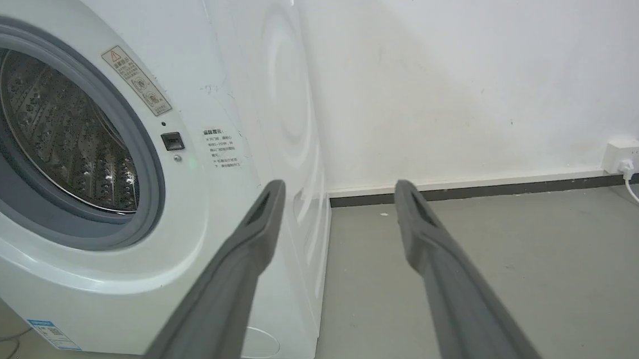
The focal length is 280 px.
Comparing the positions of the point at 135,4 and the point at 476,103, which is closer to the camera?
the point at 135,4

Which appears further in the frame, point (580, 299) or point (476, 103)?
point (476, 103)

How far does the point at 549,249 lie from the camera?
667mm

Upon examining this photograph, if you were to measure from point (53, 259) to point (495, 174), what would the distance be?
109.2 centimetres

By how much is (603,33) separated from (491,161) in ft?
1.376

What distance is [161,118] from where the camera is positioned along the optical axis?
327 millimetres

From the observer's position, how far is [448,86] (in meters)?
0.734

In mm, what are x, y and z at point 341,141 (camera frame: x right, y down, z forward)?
(68, -118, 846)

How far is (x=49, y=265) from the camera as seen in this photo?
1.624ft

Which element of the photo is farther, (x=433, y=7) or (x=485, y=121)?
(x=485, y=121)

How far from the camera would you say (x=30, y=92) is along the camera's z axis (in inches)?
22.81

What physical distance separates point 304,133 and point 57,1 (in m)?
0.418

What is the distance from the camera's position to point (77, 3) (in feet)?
0.873

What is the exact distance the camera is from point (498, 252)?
692 millimetres

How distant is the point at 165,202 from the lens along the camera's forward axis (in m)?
0.394

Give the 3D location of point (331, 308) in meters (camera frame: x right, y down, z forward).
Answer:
(0.027, 0.303, 0.650)

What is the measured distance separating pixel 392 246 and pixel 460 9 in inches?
25.22

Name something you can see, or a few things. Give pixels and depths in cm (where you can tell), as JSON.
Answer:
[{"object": "white cable", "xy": [628, 186]}, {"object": "washing machine", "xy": [212, 226], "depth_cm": 37.7}]
